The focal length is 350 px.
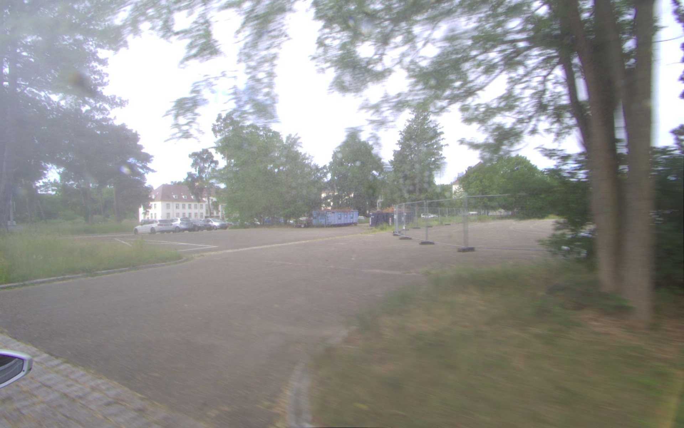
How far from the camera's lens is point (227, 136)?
12.4 ft

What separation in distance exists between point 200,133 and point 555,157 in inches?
222

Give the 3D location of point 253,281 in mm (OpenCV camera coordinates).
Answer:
(-2033, 1331, 7946)

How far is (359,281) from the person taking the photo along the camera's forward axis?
26.2 ft

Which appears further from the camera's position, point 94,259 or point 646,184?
point 94,259

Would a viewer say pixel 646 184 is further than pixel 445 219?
No

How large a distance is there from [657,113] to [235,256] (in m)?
12.3

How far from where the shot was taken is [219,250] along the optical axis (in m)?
16.3

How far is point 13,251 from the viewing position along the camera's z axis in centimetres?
1006

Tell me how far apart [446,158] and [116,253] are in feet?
37.1

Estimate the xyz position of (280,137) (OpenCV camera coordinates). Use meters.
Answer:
(-0.51, -0.66, 2.88)

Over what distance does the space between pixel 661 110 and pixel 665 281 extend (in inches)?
93.5

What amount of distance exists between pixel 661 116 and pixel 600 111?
0.73 m

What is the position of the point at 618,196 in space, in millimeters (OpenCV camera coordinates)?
(3115, -257, 3948)

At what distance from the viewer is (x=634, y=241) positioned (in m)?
3.57

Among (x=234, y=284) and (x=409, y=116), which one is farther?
(x=234, y=284)

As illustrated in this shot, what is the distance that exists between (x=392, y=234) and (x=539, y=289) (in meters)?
20.2

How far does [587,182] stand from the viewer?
4.87 meters

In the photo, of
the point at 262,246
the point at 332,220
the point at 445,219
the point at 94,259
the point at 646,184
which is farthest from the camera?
the point at 445,219

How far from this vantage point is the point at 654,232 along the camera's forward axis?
3.47m

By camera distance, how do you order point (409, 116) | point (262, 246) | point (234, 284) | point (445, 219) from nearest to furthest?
point (409, 116) < point (234, 284) < point (262, 246) < point (445, 219)

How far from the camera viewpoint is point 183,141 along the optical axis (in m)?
3.64

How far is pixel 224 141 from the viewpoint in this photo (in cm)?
367
